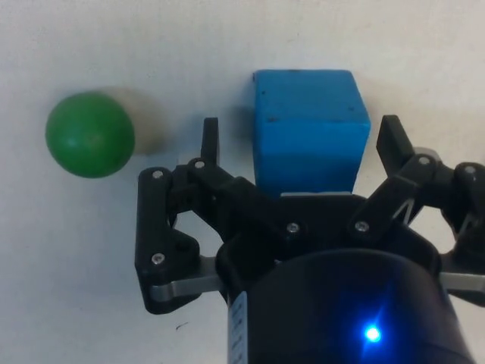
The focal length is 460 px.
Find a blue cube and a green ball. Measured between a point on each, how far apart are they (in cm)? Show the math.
Blue cube: at (312, 123), depth ≈ 20.6 cm
Green ball: at (89, 132), depth ≈ 22.2 cm
Gap in the image plane ≈ 10.5 cm
Depth gap = 22.2 - 20.6 = 1.6 cm
Straight-line distance = sqrt(gap in the image plane^2 + depth gap^2) = sqrt(10.5^2 + 1.6^2) = 10.6 cm
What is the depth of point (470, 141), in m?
0.281
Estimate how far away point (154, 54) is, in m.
0.237
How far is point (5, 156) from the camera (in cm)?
27.7
